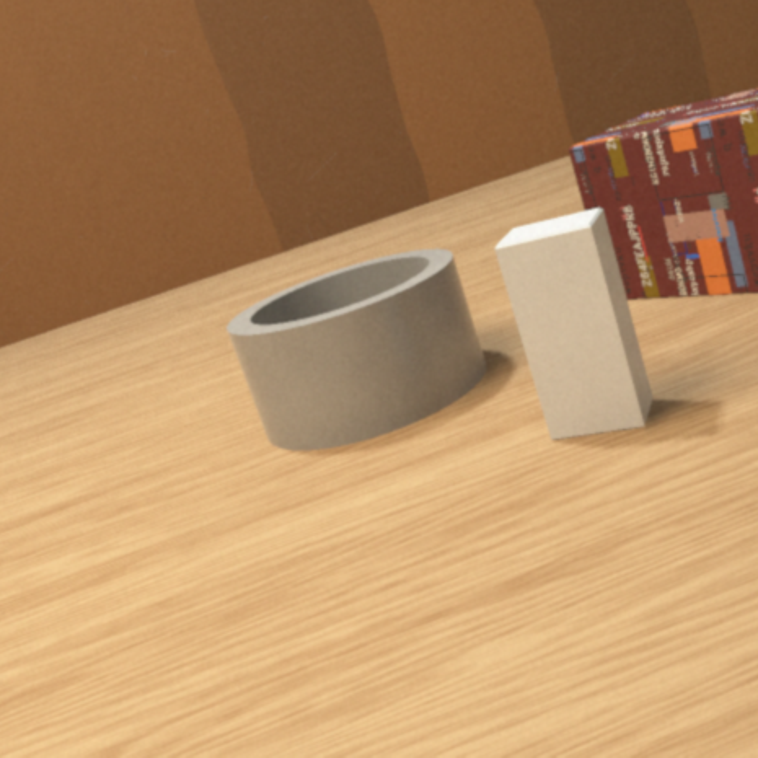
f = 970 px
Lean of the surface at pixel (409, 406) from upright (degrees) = 0 degrees
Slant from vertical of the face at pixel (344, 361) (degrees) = 0 degrees
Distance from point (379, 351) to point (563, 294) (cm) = 8.8 centimetres
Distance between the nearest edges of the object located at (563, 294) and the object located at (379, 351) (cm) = 5.7 centimetres
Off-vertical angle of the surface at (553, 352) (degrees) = 0 degrees
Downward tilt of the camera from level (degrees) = 16 degrees
